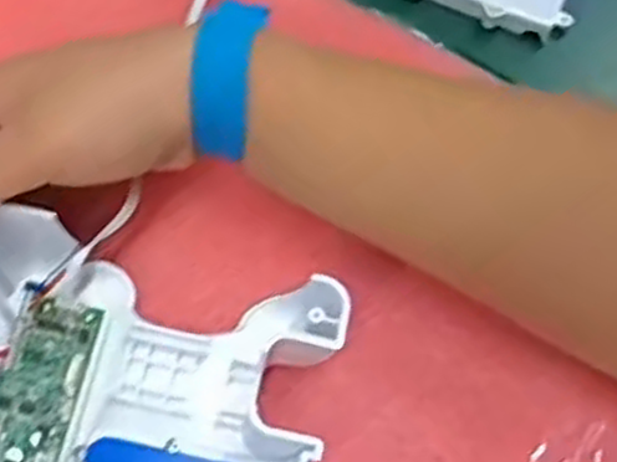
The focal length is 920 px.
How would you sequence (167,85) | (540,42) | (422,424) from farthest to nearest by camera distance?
(540,42), (422,424), (167,85)

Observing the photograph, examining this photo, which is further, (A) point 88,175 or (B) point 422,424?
(B) point 422,424

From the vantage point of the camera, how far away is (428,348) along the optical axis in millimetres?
351

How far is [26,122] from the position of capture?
0.993 feet

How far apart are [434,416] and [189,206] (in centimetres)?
12.5

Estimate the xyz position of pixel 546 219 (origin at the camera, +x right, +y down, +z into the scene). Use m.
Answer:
(0.079, -0.004, 0.310)

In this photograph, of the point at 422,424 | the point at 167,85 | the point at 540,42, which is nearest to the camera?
the point at 167,85

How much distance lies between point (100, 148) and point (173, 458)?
0.11 meters

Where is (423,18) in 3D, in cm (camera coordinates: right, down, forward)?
(5.3, -9.9, 42.9)

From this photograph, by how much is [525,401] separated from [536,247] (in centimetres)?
6.4

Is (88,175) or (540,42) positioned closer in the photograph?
(88,175)

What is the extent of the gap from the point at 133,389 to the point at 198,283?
0.06m

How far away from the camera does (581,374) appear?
0.34 metres

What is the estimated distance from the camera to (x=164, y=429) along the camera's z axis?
12.24 inches

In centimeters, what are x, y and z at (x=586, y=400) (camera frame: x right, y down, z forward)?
(10.2, 6.2, 34.2)

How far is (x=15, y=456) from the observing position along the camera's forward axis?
312mm

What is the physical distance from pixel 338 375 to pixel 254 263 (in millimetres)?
57

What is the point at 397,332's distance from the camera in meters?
0.35

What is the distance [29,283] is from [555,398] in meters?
0.20

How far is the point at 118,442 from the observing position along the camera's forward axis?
306 millimetres

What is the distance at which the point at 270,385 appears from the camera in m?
0.33

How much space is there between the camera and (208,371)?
322 millimetres

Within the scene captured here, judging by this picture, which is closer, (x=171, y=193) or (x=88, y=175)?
(x=88, y=175)
